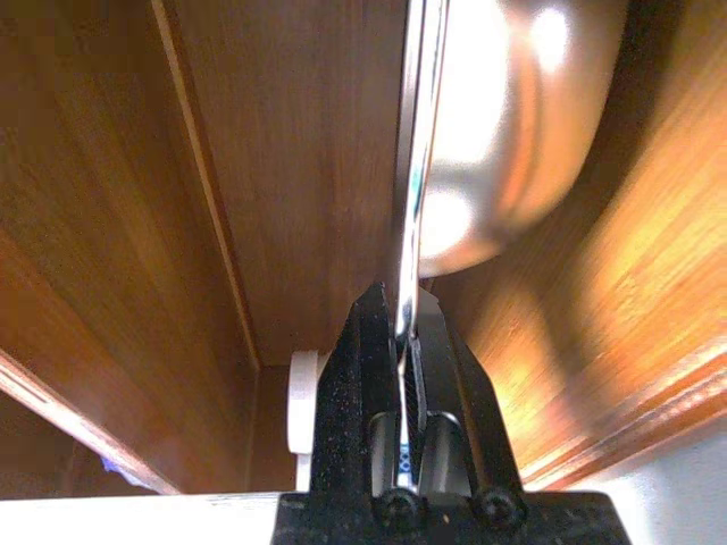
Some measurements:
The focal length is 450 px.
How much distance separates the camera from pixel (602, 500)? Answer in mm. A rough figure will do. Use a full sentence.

Seen from the camera, pixel (602, 500) lies at a depth of 64 mm.

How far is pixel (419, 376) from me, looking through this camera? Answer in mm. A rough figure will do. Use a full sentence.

From where the picture was taken, pixel (419, 376) is about 77 mm away.

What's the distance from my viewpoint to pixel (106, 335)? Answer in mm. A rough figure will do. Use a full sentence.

The range from the camera to pixel (106, 335) is 169 mm.

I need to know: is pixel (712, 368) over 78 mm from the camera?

yes

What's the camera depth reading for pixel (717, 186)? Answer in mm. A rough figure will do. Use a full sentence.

From the lens, pixel (717, 186) is about 96 mm away.

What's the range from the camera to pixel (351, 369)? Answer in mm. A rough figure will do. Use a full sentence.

The camera is separated from pixel (351, 369) by 78 mm.

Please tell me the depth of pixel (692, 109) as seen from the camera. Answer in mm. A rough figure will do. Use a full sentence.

Pixel (692, 109) lies at roughly 97 mm from the camera.

